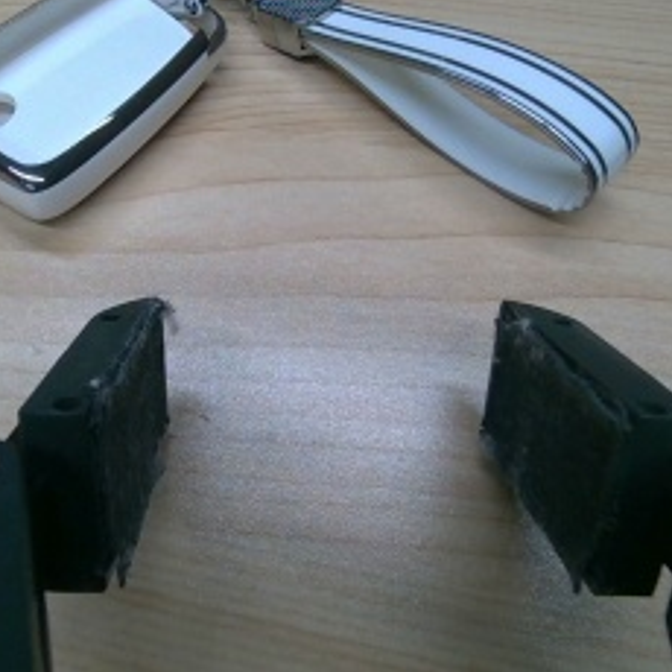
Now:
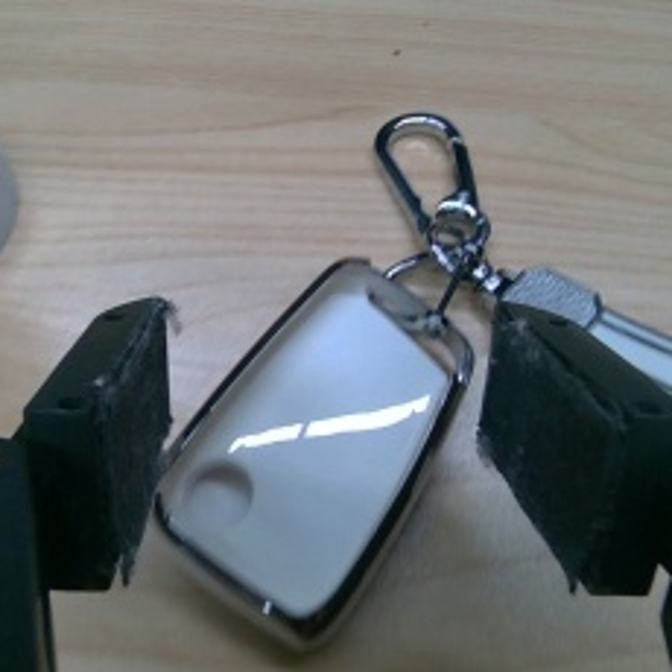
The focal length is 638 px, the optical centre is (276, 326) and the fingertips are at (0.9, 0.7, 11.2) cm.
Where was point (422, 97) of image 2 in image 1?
out of view
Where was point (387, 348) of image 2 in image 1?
[155, 26]
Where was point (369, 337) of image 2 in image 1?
[142, 20]
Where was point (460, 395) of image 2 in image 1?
[207, 50]
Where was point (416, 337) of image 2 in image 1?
[181, 18]
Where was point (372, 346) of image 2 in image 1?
[142, 24]
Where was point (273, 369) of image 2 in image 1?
[56, 36]
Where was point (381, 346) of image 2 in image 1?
[150, 24]
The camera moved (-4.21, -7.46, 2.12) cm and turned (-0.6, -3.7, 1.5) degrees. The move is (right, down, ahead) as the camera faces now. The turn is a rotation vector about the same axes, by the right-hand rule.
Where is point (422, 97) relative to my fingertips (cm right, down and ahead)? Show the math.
Match in image 1: out of view, so can't triangulate
Estimated depth: about 17.4 cm
Right of the camera = (x - centre x) * depth / focal length = (422 - 276) * 17.4 / 638 = 4.0 cm
Down from the camera = (y - centre y) * depth / focal length = (97 - 326) * 17.4 / 638 = -6.2 cm
Offset = (right, down, depth) - fingertips = (4.0, -6.2, 17.4) - (0.9, 0.7, 11.2) = (3.1, -6.9, 6.2) cm
If I closed now, would that point be between the fingertips? no
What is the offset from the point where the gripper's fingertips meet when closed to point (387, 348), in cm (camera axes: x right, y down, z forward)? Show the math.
Match in image 1: (155, 26)
Lens distortion: small
Without the rotation = (155, 26) rotated by (0.6, 3.7, -1.5) degrees = (189, 24)
Shift in y = 24 - 348 = -324 px
Pixels from centre = 24 - 326 = -302 px
Depth = (focal length * move down - pixels from centre * move ahead) / shift = (638 * (-7.46) - (-302) * 2.12) / (-324) = (-4759.48 - (-640.24)) / (-324) = -4119.24 / (-324) = 12.7 cm
Right of the camera = (x - centre x) * depth / focal length = (387 - 276) * 12.7 / 638 = 2.2 cm
Down from the camera = (y - centre y) * depth / focal length = (348 - 326) * 12.7 / 638 = 0.4 cm
Offset = (right, down, depth) - fingertips = (2.2, 0.4, 12.7) - (0.9, 0.7, 11.2) = (1.3, -0.3, 1.5) cm
If I closed now, would that point be between the fingertips? maybe
